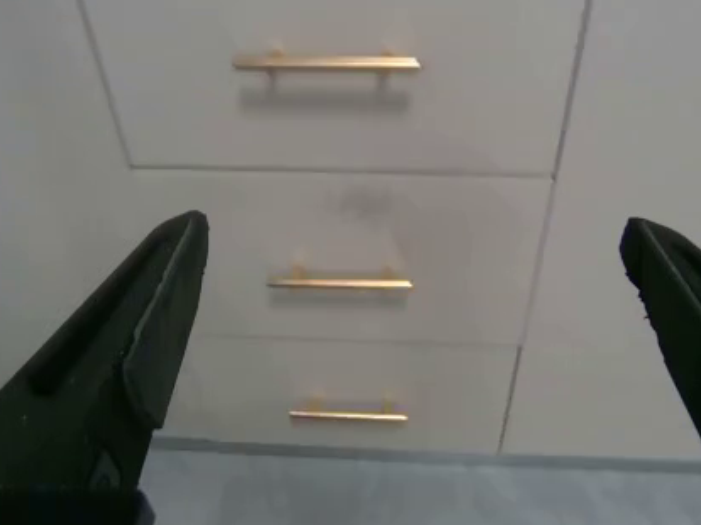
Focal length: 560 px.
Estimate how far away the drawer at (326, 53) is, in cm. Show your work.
Physical span: about 35.9 cm
Opposite edges: (100, 50), (571, 58)
Span in pixels = sqrt((571 - 100)^2 + (58 - 50)^2) = 471 px
Depth = focal length * physical span / span in pixels = 560 * 35.9 / 471 = 42.7 cm
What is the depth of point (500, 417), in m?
0.70
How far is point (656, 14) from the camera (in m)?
0.39
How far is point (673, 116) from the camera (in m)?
0.43
